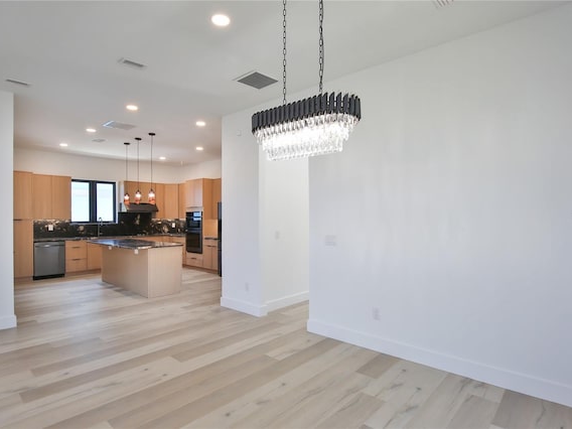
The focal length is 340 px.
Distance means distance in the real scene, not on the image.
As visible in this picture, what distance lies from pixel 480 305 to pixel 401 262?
30.2 inches

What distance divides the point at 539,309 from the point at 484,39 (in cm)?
227

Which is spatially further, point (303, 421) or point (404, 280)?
point (404, 280)

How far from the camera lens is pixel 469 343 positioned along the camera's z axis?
9.78 ft

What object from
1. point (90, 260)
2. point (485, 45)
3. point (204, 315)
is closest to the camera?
point (485, 45)

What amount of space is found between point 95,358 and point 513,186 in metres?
4.14

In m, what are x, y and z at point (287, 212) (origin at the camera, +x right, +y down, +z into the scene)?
(0.02, -0.02, 5.25)

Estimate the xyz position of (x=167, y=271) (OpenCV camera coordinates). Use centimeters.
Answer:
(-212, 102, 610)

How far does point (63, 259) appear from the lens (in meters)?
7.79

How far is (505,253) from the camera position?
2822mm

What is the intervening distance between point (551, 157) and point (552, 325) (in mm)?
1289

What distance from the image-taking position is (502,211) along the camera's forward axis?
2840 millimetres

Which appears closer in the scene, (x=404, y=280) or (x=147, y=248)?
(x=404, y=280)

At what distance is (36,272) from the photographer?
7389mm

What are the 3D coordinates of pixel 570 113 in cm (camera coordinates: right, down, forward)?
(213, -76, 256)

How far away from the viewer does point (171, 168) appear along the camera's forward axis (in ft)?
34.2

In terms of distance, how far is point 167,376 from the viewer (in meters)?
3.01

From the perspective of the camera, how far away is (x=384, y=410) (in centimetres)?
248

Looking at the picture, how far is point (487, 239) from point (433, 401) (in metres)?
1.38

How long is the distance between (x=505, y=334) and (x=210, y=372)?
2.53 metres

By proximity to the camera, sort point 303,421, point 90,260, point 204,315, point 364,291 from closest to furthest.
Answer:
point 303,421 < point 364,291 < point 204,315 < point 90,260

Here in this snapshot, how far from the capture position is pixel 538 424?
2.31 m

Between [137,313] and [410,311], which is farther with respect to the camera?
[137,313]
